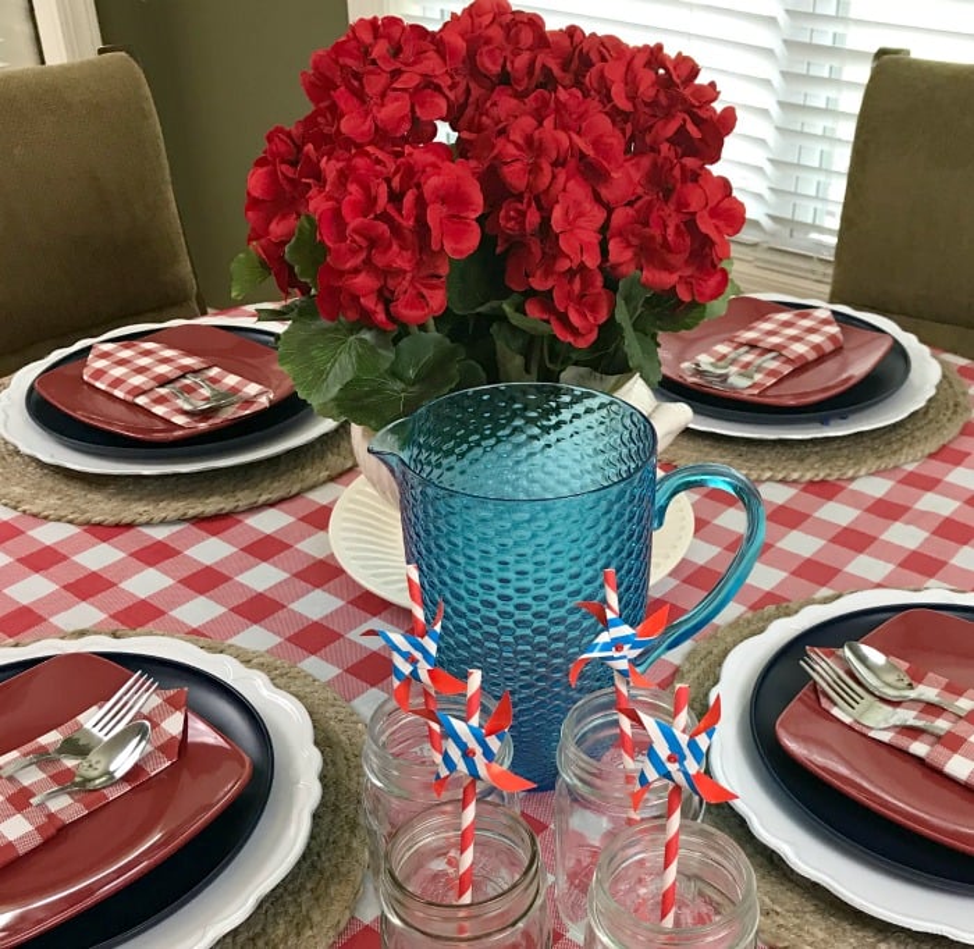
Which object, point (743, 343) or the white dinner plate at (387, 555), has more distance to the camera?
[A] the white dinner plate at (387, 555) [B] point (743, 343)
[B] point (743, 343)
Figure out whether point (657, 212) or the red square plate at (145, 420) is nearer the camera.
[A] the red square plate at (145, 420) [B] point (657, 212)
[B] point (657, 212)
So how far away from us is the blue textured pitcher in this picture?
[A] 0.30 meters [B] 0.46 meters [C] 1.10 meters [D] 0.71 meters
[C] 1.10 meters
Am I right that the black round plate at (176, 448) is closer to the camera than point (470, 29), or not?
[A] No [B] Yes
[A] No
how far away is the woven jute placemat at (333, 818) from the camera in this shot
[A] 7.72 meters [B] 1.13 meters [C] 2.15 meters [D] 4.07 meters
[B] 1.13 meters
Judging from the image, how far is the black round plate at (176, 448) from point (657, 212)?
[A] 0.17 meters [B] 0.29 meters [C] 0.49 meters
[C] 0.49 meters
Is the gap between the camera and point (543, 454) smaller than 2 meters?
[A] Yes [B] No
[A] Yes
